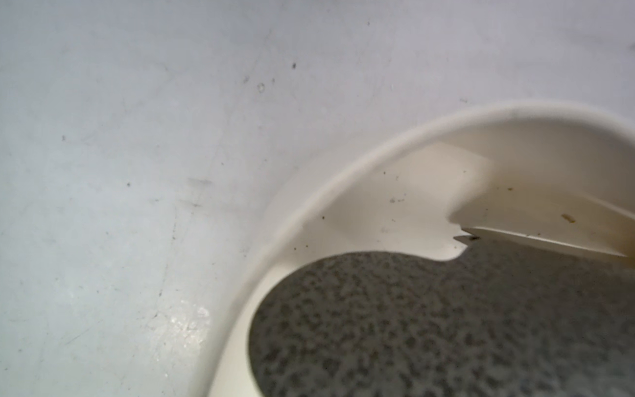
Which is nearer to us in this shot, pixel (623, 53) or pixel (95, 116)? pixel (95, 116)
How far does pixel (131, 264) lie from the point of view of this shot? 4.5 in
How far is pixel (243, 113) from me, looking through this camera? 4.4 in
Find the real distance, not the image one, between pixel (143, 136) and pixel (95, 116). 0.5 in
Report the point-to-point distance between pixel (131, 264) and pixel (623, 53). 7.8 in
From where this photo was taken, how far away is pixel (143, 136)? 4.3 in
